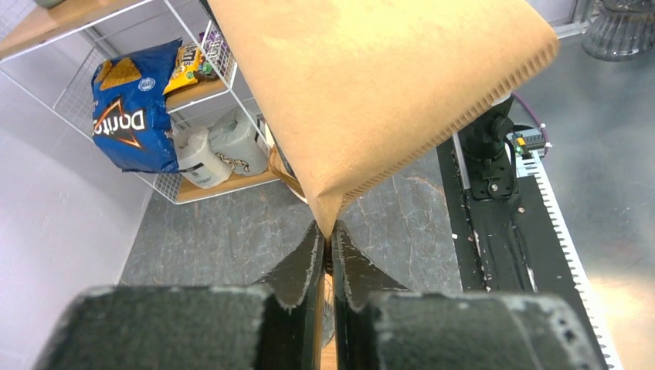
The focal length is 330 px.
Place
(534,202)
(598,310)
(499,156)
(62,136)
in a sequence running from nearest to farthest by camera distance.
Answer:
(598,310) < (534,202) < (499,156) < (62,136)

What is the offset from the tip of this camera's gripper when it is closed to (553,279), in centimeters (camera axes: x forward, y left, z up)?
(30.8, -30.7, -11.2)

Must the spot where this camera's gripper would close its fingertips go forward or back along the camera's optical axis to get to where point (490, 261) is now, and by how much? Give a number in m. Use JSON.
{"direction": "forward", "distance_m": 0.351}

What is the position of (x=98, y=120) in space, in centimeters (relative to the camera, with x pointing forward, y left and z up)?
(58.0, 41.1, 11.4)

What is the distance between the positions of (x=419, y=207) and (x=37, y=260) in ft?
2.273

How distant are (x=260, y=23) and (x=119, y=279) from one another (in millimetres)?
800

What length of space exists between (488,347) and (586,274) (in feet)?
1.791

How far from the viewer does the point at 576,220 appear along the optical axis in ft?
1.608

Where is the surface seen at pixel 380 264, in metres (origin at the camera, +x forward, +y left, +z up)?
(0.557, -0.079, -0.131)

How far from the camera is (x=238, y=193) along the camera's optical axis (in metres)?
0.753

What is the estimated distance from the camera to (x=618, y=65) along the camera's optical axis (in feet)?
1.984

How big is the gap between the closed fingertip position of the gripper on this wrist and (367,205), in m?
0.482

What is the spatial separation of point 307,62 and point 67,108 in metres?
0.666

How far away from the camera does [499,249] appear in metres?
0.505

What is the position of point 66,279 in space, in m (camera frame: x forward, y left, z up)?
(0.635, 0.514, -0.181)

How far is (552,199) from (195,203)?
28.26 inches

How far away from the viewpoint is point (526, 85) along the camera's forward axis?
2.131 feet

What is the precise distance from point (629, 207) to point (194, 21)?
31.57 inches

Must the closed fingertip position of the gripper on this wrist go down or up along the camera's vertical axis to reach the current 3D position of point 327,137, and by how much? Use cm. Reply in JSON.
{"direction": "up", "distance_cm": 3.5}

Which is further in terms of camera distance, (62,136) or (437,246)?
(62,136)

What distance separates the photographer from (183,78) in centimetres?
55.8

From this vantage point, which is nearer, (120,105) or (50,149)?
(120,105)

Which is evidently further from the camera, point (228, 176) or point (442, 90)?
point (228, 176)

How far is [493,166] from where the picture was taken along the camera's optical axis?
1.858 feet

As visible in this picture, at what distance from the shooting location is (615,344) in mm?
402

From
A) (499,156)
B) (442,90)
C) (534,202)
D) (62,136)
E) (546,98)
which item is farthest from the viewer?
(62,136)

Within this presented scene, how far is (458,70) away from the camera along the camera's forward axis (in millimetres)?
102
